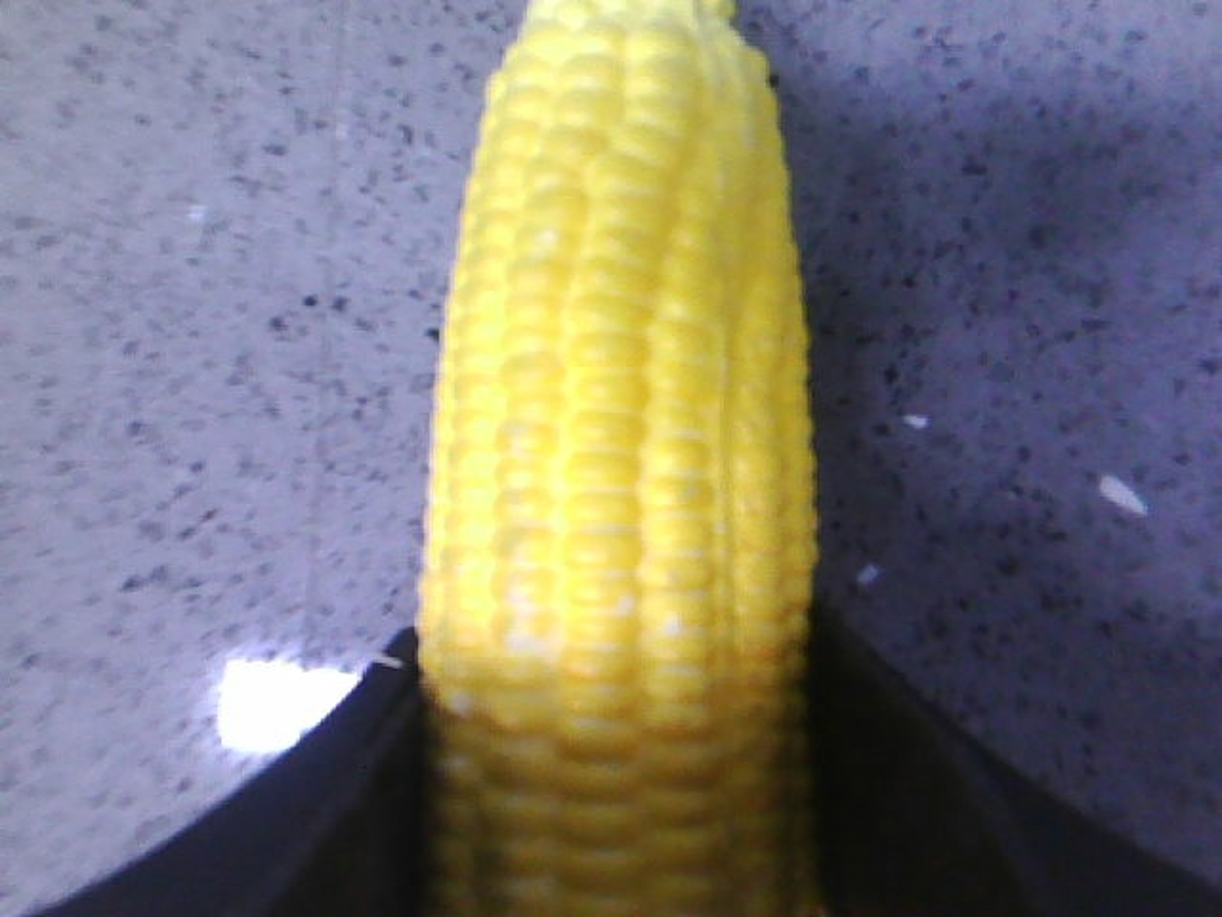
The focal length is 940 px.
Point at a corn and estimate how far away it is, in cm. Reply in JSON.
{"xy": [621, 549], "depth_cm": 9.3}
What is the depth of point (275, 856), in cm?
6.7
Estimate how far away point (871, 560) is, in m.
0.146
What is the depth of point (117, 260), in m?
0.166
